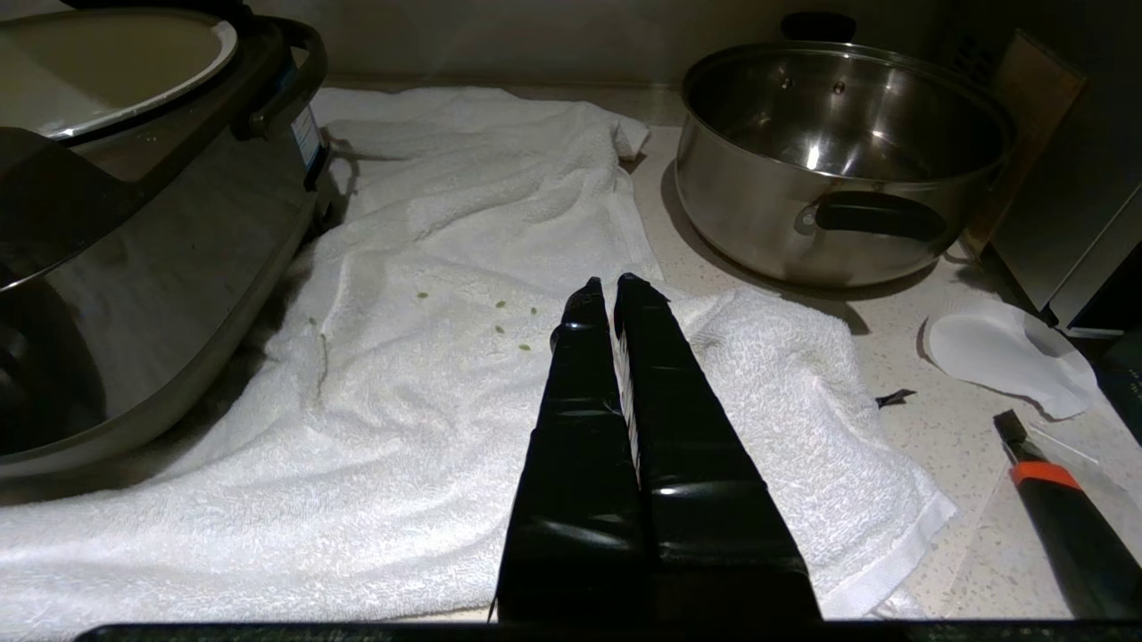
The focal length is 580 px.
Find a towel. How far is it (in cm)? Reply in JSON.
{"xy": [310, 506], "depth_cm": 32.0}
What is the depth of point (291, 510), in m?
0.32
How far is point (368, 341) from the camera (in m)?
0.40
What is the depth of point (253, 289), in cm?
36.8
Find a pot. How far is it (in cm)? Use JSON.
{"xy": [846, 144], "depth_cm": 54.8}
